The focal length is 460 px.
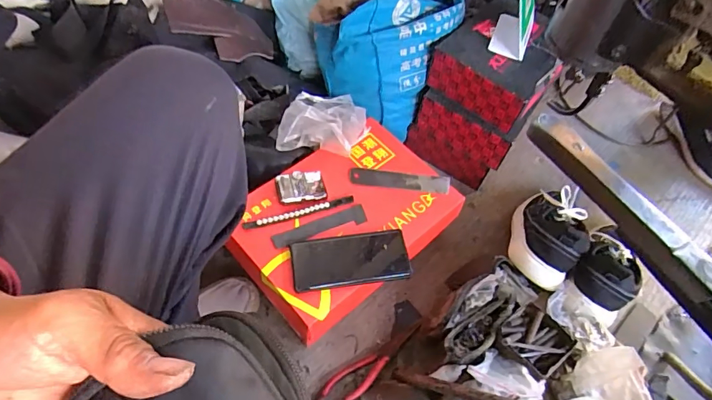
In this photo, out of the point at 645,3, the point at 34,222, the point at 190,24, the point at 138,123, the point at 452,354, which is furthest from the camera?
the point at 190,24

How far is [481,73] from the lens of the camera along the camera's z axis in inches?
27.45

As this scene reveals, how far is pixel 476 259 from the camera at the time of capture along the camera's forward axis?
0.754 metres

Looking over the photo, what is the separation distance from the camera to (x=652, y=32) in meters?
0.256

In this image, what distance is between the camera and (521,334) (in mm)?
601

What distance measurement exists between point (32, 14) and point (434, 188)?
57.1cm

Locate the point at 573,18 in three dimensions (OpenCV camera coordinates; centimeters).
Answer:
(13.6, -11.4, 28.7)

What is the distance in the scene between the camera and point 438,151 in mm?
822

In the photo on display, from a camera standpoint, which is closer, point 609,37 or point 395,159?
point 609,37

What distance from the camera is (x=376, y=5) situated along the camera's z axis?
0.678m

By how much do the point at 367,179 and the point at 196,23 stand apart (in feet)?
1.143

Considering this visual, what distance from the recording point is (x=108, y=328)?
0.203 metres

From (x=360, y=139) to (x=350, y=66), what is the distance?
0.116 meters

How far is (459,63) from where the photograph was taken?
70.6 cm

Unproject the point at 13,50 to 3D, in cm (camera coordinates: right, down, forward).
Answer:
(-39.6, -17.3, 52.8)

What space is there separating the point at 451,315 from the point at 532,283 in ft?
0.454

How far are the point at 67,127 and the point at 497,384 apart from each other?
512 millimetres

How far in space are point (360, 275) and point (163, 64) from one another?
356 mm

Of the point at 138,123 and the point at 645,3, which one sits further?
the point at 138,123

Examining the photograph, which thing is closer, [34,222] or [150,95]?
[34,222]

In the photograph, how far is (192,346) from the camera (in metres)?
0.219

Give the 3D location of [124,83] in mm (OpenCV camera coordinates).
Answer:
(-189, -95, 373)

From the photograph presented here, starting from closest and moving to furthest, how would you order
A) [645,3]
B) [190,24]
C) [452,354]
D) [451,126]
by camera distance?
[645,3] → [452,354] → [190,24] → [451,126]
